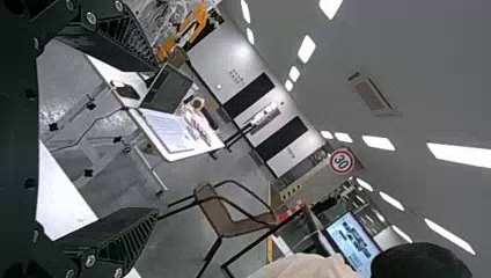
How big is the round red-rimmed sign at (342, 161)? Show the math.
Real size ≈ 47.3 cm
Edge pixels: (342, 148), (342, 174)
Size in the image = 174 − 148 = 26 px
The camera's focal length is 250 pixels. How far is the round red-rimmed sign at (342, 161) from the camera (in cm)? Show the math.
Distance = focal length × real size ÷ size in the image = 250 × 47.3 ÷ 26 = 454.8 cm
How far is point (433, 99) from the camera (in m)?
2.796
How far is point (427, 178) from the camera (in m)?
4.244
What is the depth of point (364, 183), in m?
8.598
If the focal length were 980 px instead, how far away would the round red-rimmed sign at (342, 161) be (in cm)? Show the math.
Distance = focal length × real size ÷ size in the image = 980 × 47.3 ÷ 26 = 1782.8 cm
